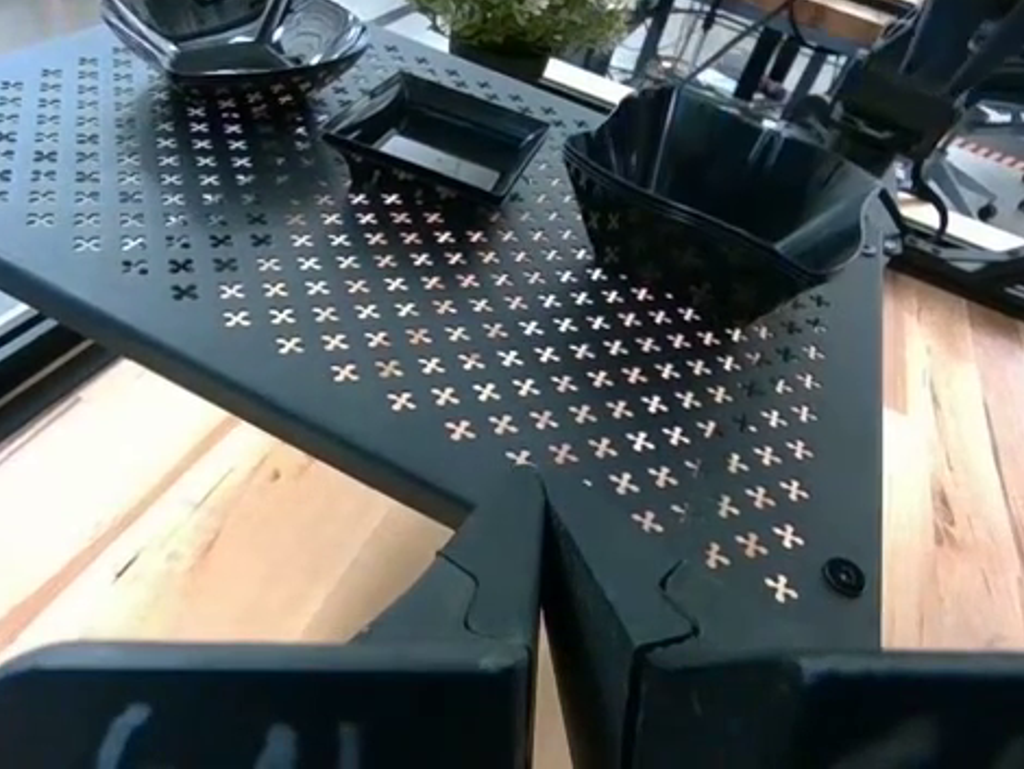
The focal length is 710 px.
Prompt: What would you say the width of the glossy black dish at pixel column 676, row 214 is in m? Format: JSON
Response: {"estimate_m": 0.086}

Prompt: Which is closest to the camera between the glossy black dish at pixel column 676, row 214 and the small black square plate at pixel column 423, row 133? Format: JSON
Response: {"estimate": "glossy black dish"}

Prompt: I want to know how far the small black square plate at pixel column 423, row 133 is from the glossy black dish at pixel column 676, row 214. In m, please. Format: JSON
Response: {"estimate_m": 0.104}

